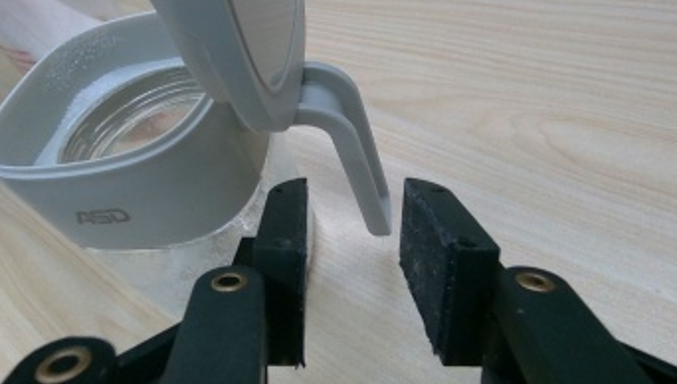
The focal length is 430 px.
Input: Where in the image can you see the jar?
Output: (127, 177)
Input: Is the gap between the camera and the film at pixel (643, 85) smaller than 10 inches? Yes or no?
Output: I can't tell, because I don't see any film.
